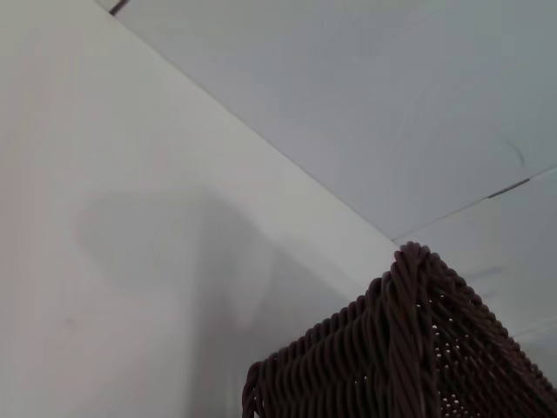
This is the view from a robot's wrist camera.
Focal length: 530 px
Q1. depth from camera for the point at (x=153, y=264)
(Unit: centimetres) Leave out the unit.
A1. 28.5

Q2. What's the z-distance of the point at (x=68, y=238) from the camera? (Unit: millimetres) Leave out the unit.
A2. 249

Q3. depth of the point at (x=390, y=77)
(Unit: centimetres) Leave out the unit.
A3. 42.5

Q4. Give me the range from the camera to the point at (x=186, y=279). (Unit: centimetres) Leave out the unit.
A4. 30.0

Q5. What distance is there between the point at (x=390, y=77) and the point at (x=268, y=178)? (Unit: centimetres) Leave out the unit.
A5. 12.6

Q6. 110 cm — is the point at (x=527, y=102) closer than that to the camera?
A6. yep

